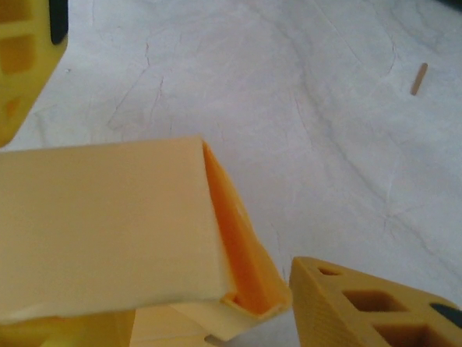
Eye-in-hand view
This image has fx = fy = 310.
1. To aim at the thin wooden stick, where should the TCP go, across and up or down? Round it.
Jog 0.16 m to the right and 0.03 m up.
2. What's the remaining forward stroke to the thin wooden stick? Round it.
Around 0.18 m to go.
